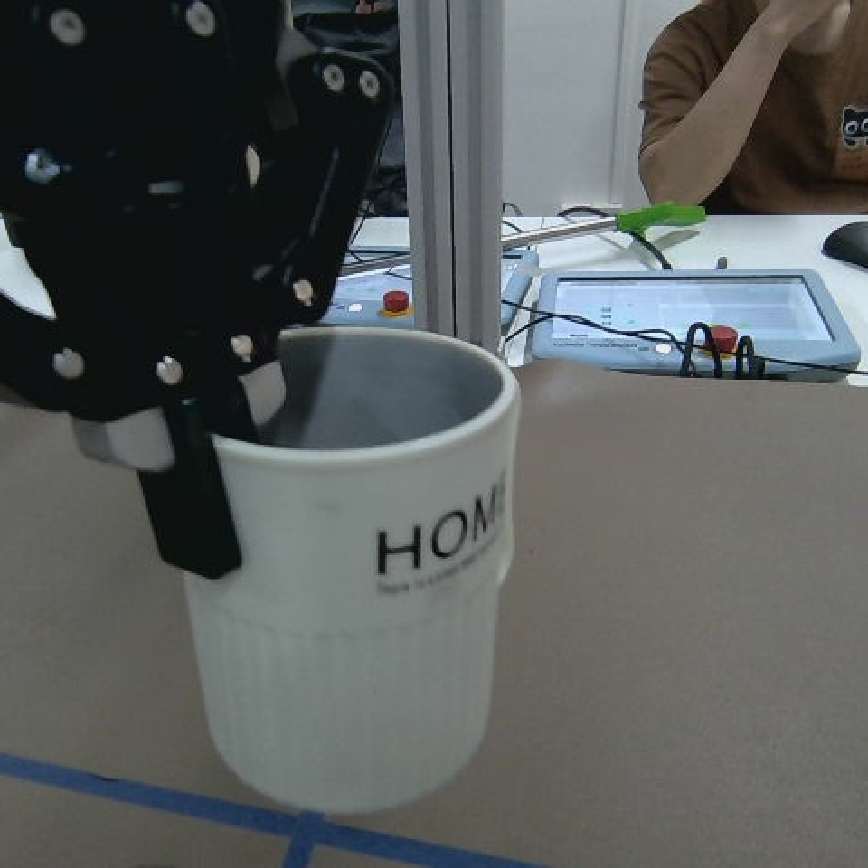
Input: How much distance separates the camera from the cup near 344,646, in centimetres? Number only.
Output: 20.0
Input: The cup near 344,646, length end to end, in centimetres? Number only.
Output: 13.1
